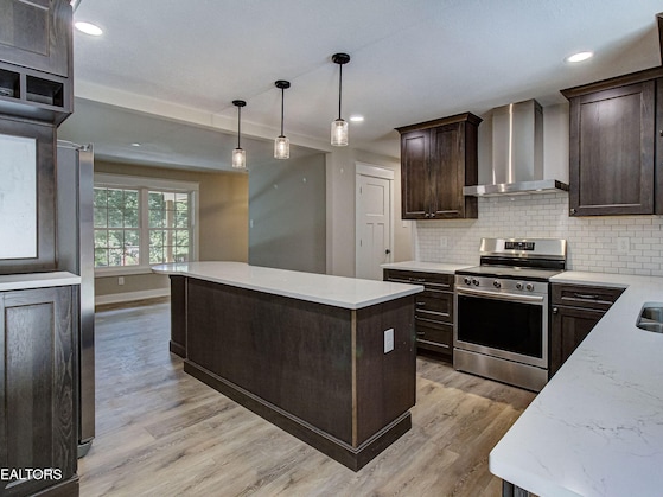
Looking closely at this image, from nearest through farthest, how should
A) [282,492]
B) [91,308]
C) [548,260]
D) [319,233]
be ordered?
[282,492], [91,308], [548,260], [319,233]

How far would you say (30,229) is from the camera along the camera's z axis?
203cm

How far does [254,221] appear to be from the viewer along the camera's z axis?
6700 millimetres

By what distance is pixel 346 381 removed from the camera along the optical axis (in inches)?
80.7

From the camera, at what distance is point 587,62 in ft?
8.64

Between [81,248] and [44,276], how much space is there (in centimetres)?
42

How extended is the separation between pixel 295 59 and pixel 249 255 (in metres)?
4.61

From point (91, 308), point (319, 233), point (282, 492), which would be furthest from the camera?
point (319, 233)

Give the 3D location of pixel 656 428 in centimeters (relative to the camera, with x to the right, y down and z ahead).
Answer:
(60, 33, 70)

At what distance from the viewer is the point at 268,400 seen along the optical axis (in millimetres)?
2545

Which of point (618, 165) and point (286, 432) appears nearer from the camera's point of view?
point (286, 432)

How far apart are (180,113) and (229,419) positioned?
2.75m

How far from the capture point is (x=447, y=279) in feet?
11.5

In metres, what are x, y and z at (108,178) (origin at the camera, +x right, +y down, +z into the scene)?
(-3.68, -1.15, 6.35)

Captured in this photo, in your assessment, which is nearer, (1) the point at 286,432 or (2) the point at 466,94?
(1) the point at 286,432

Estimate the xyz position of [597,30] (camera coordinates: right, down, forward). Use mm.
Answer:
(1548, -1271, 2203)

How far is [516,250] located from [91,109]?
424cm

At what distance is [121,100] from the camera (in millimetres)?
3252

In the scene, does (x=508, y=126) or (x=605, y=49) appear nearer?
(x=605, y=49)

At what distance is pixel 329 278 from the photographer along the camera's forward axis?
9.06 ft

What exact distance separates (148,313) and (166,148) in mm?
2447

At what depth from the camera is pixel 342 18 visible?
2.11 metres

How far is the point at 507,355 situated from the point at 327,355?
1.79 m
